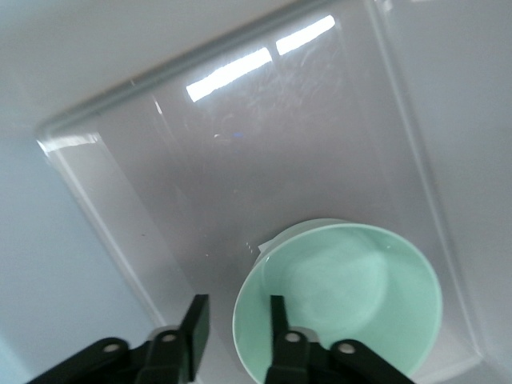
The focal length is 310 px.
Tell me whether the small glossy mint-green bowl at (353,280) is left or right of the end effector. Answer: The small glossy mint-green bowl at (353,280)? right.
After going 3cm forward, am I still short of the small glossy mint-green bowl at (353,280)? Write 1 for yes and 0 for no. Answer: 1
